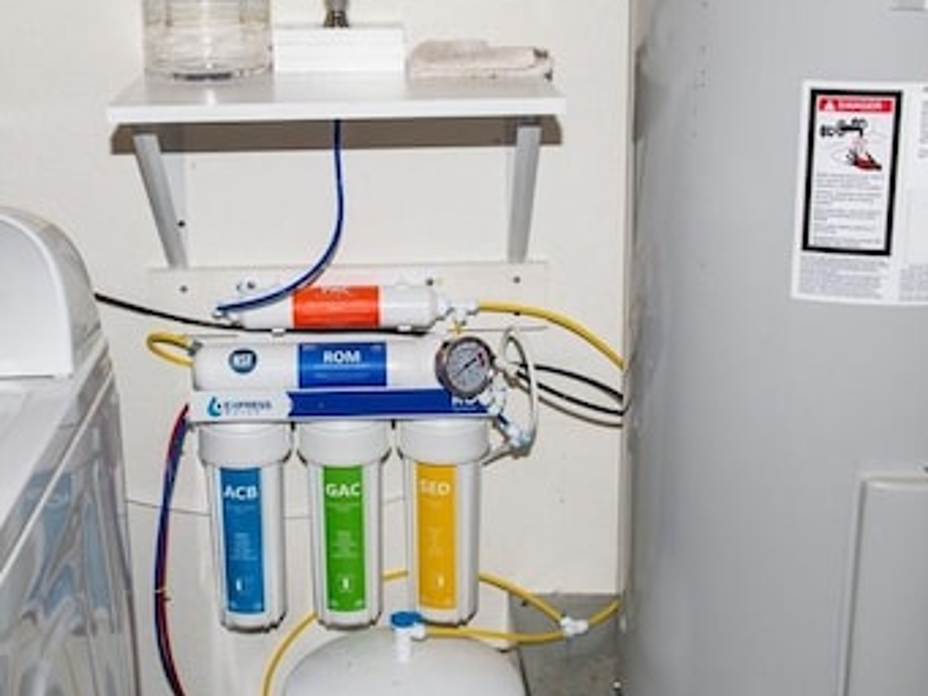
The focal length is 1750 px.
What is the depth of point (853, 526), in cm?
186.3
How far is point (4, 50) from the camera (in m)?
2.30
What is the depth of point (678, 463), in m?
1.94
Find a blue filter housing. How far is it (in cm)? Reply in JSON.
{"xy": [249, 520], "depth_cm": 232.2}
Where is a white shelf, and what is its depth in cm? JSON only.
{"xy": [330, 104], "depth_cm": 203.4}
